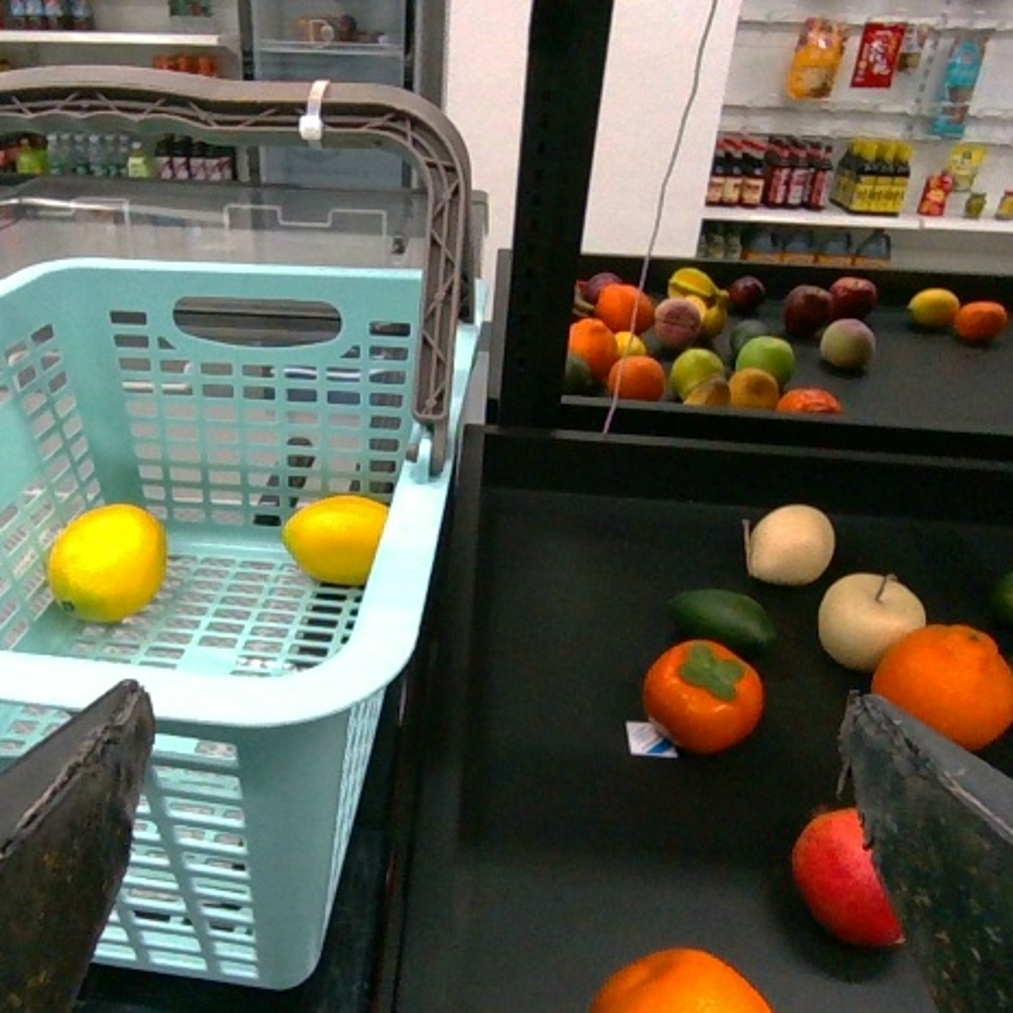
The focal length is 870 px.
- Is the lemon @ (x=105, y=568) narrow enough to fit in the gripper, which opens to 30 mm?
a. Yes
b. No
- b.
- When the basket handle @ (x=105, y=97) is the comparison point, does the lemon sit closer to the camera or farther from it?
a. farther
b. closer
- a.
- Toward the basket handle, does the lemon need to move up or down in the image?
a. up
b. down
- a.
- left or right: which way should the basket handle move to be centred horizontally in the shot?
a. right
b. left
- a.
- Which side of the image should the lemon move toward to become horizontally centred?
a. left
b. right
- b.
